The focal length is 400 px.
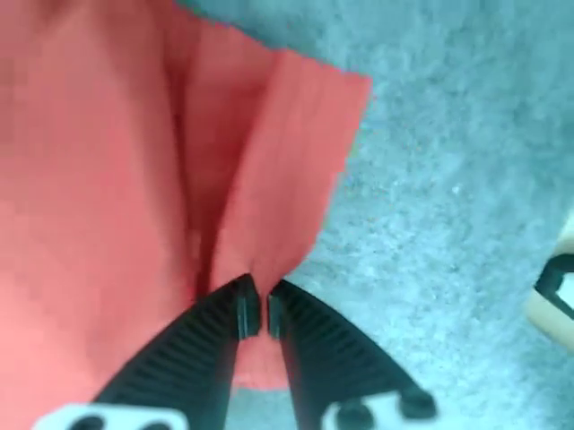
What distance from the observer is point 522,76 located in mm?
125

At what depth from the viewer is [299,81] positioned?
0.11 m

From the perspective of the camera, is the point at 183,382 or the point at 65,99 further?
the point at 65,99

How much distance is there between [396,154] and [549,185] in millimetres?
55

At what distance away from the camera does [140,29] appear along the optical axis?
0.10 m

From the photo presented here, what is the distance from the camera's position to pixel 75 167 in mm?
117

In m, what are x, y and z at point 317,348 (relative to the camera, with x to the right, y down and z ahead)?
(0.007, 0.032, 0.098)

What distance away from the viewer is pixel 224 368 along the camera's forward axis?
0.10 m

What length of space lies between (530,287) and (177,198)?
13.8 cm

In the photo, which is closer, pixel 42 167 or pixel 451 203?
pixel 42 167

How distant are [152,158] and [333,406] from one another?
0.08 m

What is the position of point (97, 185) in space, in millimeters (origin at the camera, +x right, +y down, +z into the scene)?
(-56, -9, 120)

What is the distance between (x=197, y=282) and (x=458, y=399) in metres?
0.14

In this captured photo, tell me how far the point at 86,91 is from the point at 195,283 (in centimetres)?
6.7

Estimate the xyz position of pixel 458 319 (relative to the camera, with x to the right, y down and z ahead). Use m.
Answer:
(0.071, 0.043, 0.168)

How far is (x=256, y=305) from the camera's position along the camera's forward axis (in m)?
0.12

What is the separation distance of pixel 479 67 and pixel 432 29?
0.02 meters

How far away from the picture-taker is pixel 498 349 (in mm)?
175

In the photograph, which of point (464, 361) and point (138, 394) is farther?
point (464, 361)

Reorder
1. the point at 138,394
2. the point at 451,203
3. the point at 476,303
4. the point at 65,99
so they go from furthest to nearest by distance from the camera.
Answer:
the point at 476,303
the point at 451,203
the point at 65,99
the point at 138,394

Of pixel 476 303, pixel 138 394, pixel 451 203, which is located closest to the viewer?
pixel 138 394

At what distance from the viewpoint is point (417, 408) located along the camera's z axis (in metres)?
0.07

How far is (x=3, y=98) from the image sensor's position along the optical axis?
0.11 metres
